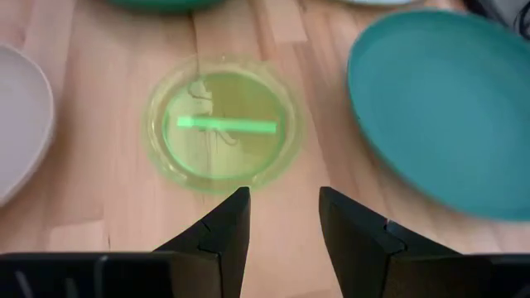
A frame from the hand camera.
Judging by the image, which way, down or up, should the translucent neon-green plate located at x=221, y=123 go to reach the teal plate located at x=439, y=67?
up
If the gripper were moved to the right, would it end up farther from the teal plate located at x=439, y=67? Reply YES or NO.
NO
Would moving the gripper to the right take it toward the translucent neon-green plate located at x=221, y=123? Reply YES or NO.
NO
